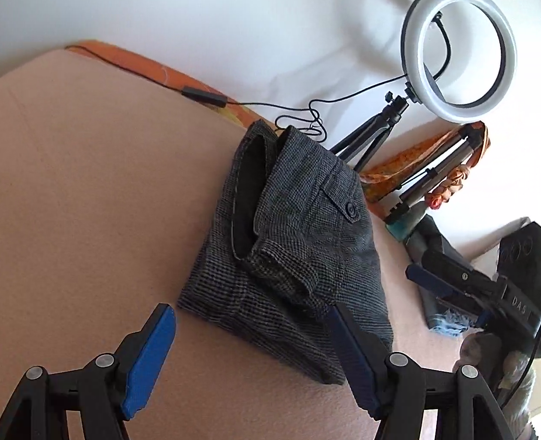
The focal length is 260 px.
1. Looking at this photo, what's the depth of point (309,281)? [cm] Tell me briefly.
Maybe 19.1 cm.
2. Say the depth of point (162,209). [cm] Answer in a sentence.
It's 19.8 cm away.
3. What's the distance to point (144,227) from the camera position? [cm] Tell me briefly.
17.7 cm.
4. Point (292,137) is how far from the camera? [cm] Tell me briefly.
About 25.7 cm.
